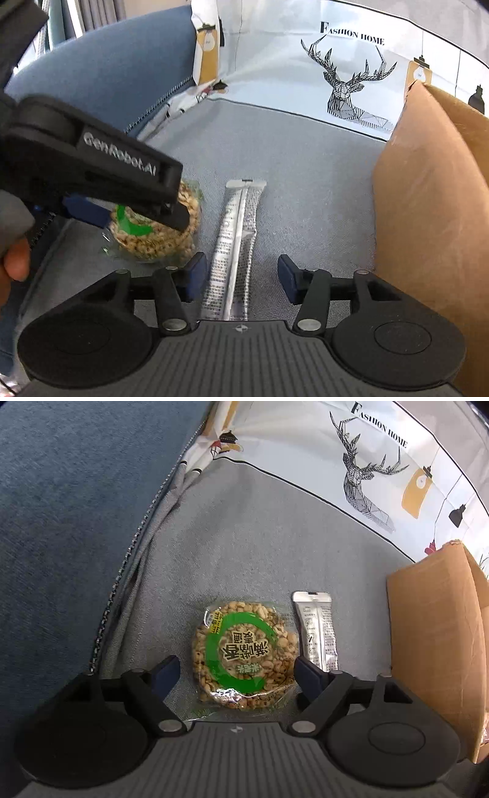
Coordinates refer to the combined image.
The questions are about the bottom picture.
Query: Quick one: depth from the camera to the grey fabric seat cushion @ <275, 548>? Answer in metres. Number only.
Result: 0.226
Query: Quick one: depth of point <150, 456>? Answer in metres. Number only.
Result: 0.115
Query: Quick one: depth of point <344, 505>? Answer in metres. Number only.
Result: 0.296
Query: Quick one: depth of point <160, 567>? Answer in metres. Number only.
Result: 0.183
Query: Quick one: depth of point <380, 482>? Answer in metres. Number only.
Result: 0.331
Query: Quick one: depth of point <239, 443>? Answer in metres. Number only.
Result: 0.285
